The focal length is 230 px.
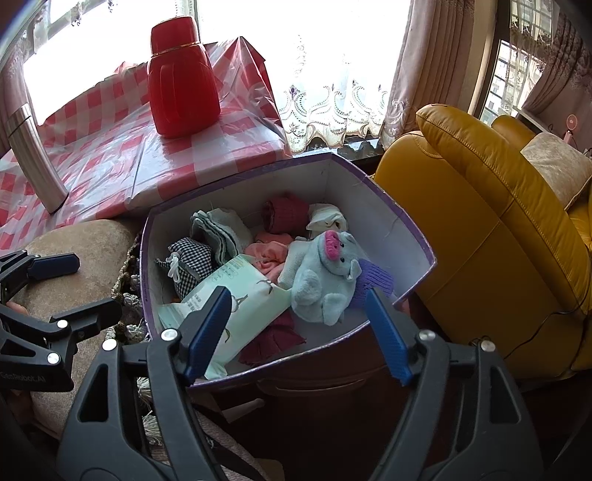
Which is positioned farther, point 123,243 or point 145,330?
point 123,243

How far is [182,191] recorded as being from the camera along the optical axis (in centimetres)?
27.7

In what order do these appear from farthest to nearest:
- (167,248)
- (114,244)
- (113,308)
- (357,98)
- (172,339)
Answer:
(357,98) → (167,248) → (114,244) → (113,308) → (172,339)

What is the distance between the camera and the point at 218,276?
22.4 centimetres

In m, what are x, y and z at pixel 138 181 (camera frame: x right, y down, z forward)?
(-0.239, -0.074, 0.271)

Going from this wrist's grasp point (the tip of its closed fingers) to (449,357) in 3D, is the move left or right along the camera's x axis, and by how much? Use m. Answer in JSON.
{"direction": "right", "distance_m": 0.053}

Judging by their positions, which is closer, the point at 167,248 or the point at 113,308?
the point at 113,308

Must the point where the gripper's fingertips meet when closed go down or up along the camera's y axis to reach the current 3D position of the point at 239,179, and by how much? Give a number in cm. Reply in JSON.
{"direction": "up", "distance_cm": 11.0}

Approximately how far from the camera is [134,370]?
5.6 cm

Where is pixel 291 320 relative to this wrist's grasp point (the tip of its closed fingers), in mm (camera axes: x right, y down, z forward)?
(-11, 75, 137)

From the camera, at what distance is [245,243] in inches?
12.42

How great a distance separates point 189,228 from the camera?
12.73 inches

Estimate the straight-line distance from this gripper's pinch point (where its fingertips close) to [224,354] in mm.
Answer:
116

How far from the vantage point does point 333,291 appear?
23.7 cm

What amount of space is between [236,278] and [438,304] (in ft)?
2.044

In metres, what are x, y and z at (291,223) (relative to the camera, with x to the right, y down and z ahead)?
(-0.012, -0.011, 0.347)

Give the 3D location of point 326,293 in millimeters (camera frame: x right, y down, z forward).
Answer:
(29, 65, 230)

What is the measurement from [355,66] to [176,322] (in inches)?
44.68

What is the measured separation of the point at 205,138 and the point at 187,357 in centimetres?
35.7

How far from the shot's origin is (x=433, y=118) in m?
0.389

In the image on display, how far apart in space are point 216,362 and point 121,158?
40.0 cm

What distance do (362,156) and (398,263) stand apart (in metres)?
1.080

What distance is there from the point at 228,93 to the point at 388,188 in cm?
49.5

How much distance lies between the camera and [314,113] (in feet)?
3.197

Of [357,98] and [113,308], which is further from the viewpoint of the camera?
[357,98]

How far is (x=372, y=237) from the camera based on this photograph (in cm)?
33.3

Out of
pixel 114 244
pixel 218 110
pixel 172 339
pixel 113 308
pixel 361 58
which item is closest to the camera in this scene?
pixel 172 339
